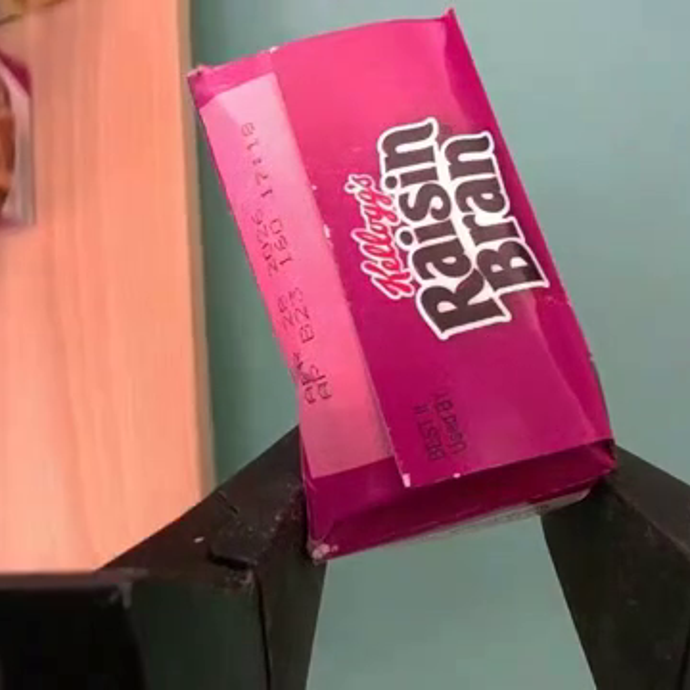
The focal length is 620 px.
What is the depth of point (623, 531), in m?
0.075
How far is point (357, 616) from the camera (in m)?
0.264
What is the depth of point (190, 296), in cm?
24.6
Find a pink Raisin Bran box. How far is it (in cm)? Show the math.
Location: (457, 434)
Opposite edges: (271, 314), (542, 243)
Apparent size = √((542 − 271)² + (314 − 243)²) = 280 px
Physical size ≈ 3.6 cm
Depth = focal length × physical size / apparent size = 620 × 3.6 / 280 = 8.0 cm
